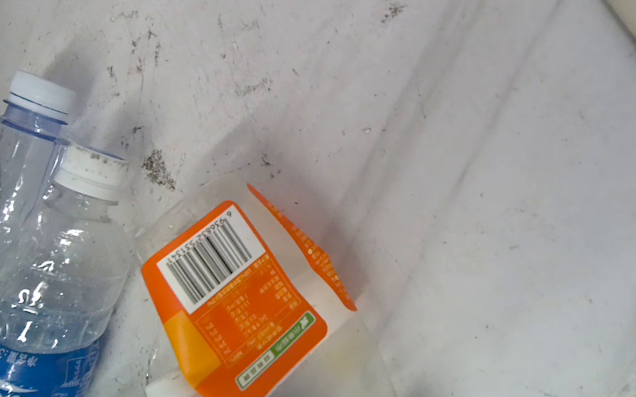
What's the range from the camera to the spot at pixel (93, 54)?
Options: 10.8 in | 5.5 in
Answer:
10.8 in
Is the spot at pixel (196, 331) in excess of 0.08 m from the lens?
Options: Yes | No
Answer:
Yes
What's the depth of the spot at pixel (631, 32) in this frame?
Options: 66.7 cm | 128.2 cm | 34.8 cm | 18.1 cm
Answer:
18.1 cm
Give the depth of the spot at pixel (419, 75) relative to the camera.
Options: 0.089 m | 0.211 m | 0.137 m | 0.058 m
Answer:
0.211 m
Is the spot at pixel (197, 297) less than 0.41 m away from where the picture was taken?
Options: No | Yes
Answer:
Yes
